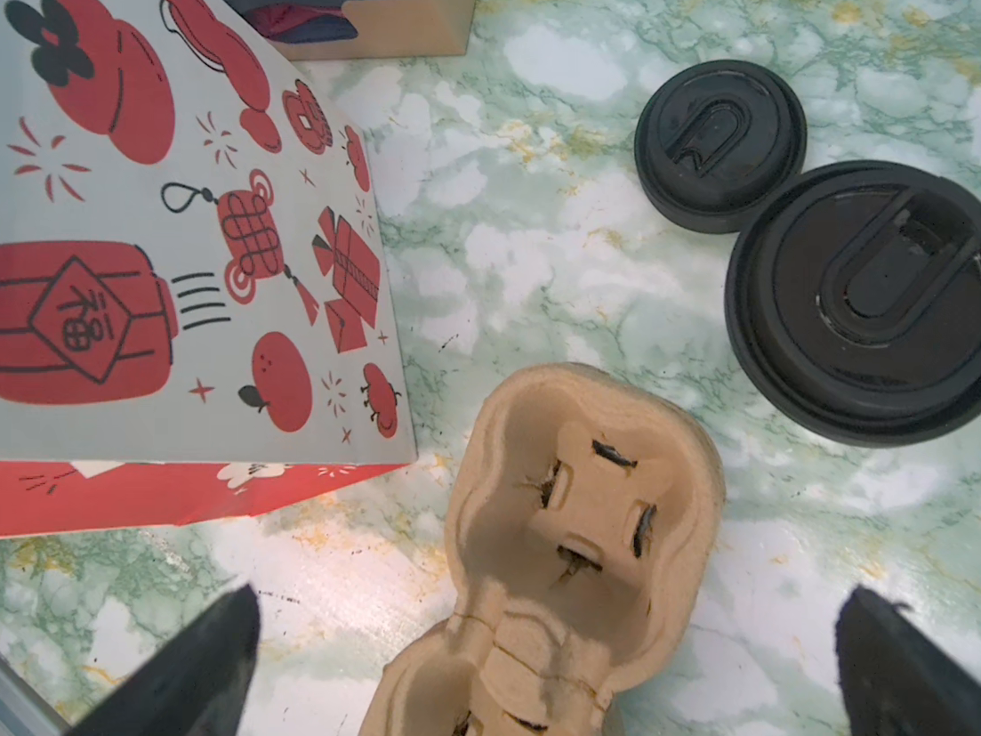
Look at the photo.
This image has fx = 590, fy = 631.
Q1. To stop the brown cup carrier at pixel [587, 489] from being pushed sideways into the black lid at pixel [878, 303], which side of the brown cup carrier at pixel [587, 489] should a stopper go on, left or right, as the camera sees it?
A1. Right.

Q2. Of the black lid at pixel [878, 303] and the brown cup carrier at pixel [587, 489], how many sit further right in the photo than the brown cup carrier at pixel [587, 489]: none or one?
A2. One.

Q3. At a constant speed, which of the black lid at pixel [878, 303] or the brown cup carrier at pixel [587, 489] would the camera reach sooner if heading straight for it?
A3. The black lid.

